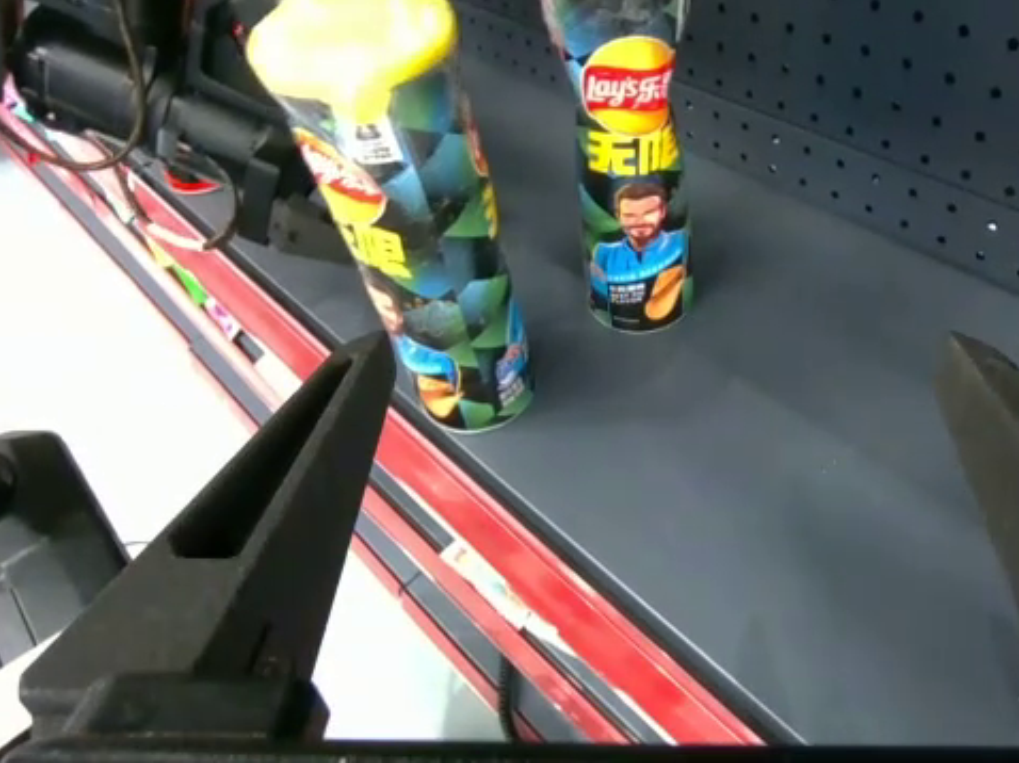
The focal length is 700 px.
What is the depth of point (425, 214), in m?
0.256
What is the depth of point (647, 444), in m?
0.361
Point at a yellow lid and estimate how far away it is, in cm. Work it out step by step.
Pixel: (340, 47)
Opposite edges: (250, 59), (442, 59)
Apparent span = 442 − 250 = 192 px
Real span ≈ 5.9 cm
Depth = focal length × real span ÷ apparent span = 700 × 5.9 ÷ 192 = 21.5 cm
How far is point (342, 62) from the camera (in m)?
0.210
